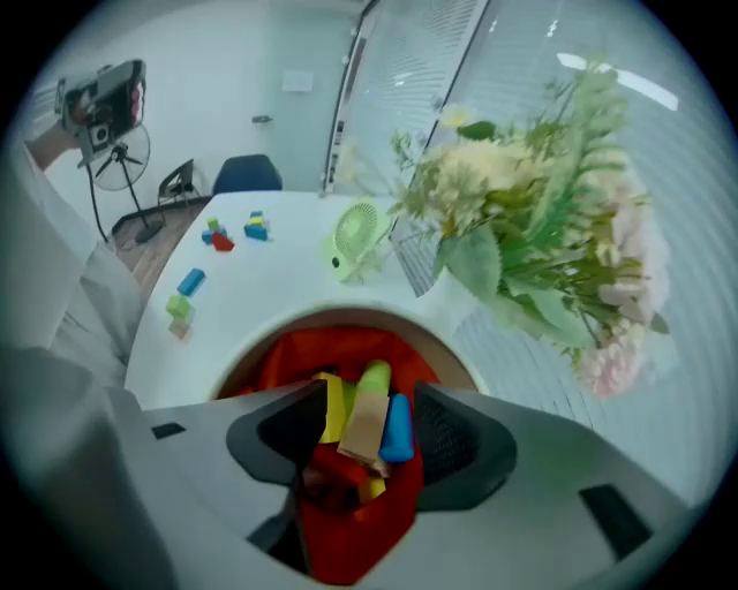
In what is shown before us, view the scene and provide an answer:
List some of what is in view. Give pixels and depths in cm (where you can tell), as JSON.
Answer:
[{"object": "tan wooden block", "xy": [361, 416]}, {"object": "round red-lined container", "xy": [345, 314], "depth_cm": 12.6}]

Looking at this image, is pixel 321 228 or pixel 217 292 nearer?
pixel 217 292

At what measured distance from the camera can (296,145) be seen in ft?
5.07

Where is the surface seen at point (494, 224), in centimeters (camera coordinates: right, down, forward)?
(6.2, -3.6, 7.4)

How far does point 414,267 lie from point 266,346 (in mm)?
383

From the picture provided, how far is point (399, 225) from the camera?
48.5cm

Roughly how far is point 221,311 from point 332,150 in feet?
7.54

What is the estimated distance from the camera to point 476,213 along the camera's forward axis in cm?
7.9

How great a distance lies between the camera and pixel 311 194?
23.48 inches

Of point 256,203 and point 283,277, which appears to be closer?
point 283,277

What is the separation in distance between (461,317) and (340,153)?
1377mm

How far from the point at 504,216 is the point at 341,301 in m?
0.11

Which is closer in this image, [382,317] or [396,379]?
[382,317]

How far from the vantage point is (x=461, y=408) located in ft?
0.22

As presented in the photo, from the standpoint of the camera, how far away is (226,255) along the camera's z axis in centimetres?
33.5

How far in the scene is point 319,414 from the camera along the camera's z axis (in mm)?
96

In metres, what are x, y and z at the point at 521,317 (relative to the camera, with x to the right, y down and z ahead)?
(0.095, 0.014, 0.089)

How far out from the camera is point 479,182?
7.3cm
